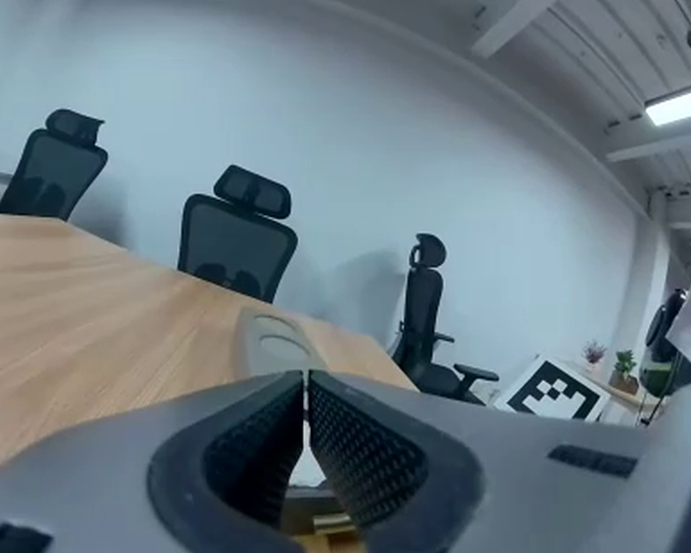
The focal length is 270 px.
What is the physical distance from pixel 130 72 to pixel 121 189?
843 mm

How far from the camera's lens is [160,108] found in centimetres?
126.4

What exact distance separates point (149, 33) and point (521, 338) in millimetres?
3657

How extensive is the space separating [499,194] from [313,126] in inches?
55.46

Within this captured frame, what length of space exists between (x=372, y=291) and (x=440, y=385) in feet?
2.32

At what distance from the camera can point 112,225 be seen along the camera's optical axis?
1.32 metres

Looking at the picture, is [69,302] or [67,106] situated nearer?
[69,302]

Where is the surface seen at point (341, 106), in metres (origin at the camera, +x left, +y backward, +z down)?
(-0.004, -1.506, -1.060)

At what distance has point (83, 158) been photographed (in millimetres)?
863

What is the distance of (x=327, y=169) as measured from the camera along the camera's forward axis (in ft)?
5.13

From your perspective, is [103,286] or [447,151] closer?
[103,286]

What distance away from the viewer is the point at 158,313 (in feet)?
1.45

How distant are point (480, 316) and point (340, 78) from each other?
1925mm

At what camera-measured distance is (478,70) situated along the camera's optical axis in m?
1.55

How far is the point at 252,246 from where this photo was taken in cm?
111.4

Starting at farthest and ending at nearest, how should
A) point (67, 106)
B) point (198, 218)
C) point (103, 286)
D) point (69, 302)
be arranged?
point (67, 106), point (198, 218), point (103, 286), point (69, 302)

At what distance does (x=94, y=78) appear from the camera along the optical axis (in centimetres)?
108.3

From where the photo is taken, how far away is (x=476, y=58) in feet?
4.99

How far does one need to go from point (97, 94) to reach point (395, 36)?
84.04 inches

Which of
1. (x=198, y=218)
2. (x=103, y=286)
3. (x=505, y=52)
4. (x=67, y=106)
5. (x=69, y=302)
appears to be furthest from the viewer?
(x=505, y=52)

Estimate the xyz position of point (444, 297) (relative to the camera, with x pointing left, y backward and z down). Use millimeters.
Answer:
(-683, -1870, 149)

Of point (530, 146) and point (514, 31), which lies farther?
point (530, 146)

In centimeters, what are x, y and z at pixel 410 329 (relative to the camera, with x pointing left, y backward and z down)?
(-35.7, -150.2, 29.3)
